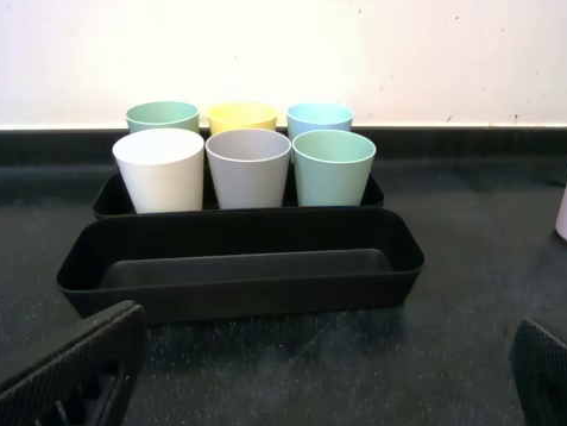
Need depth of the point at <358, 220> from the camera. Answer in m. 0.353 m
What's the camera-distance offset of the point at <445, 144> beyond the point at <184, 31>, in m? 0.091 m
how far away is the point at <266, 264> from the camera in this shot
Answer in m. 0.350 m
